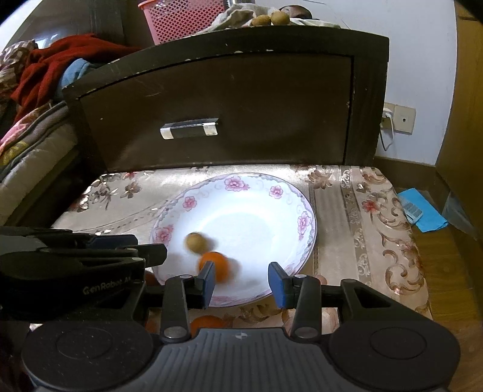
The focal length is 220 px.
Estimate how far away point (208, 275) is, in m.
0.112
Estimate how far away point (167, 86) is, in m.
0.266
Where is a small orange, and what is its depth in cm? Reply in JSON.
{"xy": [222, 266], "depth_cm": 20.8}
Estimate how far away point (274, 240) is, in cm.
23.7
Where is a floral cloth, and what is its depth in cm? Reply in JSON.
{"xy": [364, 238], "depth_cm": 22.4}
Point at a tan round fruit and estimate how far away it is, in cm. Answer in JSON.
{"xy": [195, 241], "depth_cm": 23.0}
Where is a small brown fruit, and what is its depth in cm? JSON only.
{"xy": [259, 22], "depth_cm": 22.2}
